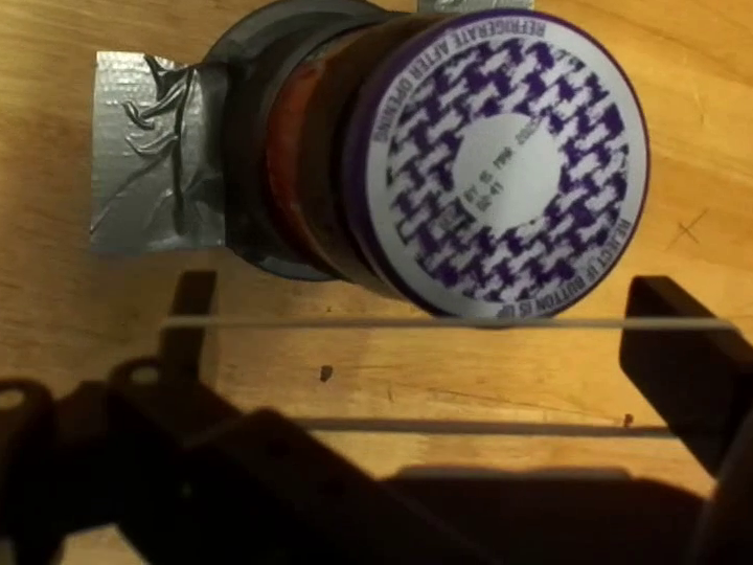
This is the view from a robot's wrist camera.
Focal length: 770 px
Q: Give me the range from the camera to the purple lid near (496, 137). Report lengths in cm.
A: 14.2 centimetres
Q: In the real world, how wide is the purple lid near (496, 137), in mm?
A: 61 millimetres
